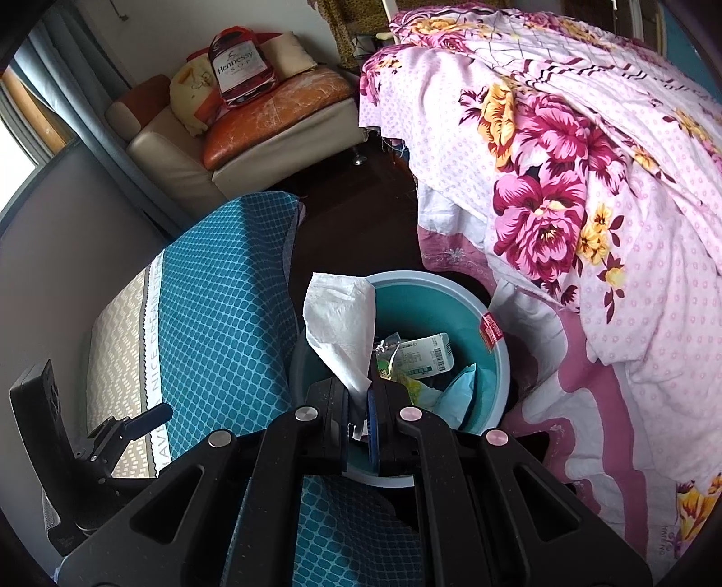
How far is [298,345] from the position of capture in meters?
0.317

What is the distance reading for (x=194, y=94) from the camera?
35.11 inches

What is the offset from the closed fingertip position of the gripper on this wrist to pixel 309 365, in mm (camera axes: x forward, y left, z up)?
(188, 57, -51)

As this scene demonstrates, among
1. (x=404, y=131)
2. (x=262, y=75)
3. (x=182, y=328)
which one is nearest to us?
(x=182, y=328)

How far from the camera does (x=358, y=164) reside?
121.6 cm

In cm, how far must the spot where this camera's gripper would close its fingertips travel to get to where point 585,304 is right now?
21.3

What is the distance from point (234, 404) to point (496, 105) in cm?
43.5

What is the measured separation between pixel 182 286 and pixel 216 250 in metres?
0.078

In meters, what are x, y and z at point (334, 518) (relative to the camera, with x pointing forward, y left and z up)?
(0.175, 0.019, -0.191)

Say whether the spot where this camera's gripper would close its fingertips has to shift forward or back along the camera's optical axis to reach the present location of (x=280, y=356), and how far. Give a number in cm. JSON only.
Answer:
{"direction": "forward", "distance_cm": 14.8}

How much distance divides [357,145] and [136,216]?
3.452 ft

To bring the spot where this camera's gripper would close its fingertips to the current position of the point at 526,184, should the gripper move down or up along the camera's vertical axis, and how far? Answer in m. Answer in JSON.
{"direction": "up", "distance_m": 0.140}

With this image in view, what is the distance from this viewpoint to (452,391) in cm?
35.1

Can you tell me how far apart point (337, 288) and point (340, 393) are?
0.047m

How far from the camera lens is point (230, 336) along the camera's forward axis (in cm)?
28.8

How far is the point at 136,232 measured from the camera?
877 mm

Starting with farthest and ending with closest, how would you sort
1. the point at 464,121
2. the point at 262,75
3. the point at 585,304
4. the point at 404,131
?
1. the point at 262,75
2. the point at 404,131
3. the point at 464,121
4. the point at 585,304

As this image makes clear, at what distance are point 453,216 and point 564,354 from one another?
0.272 metres

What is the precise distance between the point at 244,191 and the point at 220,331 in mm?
923

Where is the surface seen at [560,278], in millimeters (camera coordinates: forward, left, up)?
(203, -187, 12)

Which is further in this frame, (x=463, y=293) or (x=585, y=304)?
(x=463, y=293)

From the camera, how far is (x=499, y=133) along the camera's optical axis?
0.770 ft

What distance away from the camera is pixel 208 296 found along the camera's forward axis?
13.16 inches

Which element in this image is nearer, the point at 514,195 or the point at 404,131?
the point at 514,195

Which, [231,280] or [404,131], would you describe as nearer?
[231,280]

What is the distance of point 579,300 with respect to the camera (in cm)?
19.6

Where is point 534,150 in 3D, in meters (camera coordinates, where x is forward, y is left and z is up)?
(0.205, -0.175, 0.139)
